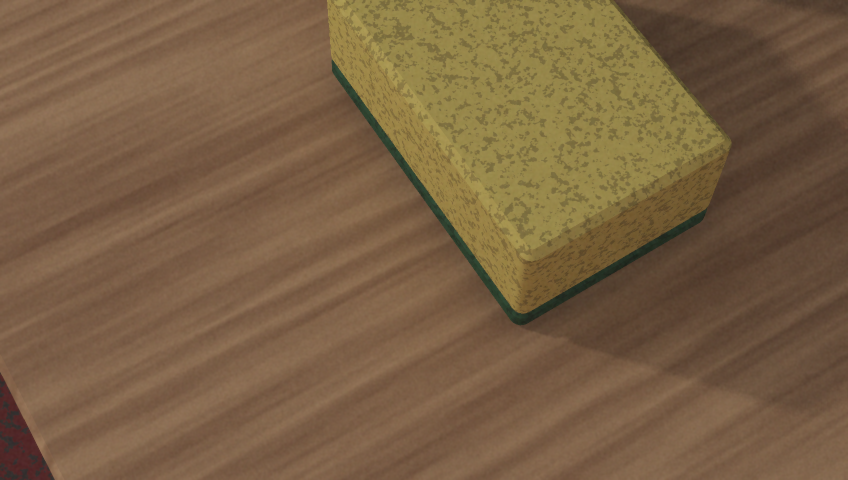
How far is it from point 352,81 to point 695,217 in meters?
0.095

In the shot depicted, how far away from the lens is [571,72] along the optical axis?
35.7 cm

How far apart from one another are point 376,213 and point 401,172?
0.045 feet

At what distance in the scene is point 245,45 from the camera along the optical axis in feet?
1.329

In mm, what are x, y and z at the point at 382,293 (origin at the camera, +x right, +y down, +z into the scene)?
(-10, 13, 371)

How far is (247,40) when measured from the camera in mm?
406

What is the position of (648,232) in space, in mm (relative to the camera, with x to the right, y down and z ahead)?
(55, -2, 364)

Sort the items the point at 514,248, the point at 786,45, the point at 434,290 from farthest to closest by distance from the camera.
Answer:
the point at 786,45 > the point at 434,290 > the point at 514,248

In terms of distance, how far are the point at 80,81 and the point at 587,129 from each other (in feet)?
0.462

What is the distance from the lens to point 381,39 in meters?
0.360

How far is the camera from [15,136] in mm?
391

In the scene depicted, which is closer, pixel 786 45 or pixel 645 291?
pixel 645 291

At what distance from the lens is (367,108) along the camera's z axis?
39.0cm

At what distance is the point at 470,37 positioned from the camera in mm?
361

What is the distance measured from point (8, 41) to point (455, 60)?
130 mm

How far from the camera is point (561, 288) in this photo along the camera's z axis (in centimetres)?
36.0

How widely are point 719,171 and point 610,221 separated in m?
0.034

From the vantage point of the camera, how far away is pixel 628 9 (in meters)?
0.412

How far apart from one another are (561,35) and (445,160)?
0.143 feet

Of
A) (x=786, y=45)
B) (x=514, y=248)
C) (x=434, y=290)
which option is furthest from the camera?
(x=786, y=45)

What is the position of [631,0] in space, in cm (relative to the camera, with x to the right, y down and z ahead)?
(5.8, -6.7, 41.4)

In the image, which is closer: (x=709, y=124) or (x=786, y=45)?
(x=709, y=124)
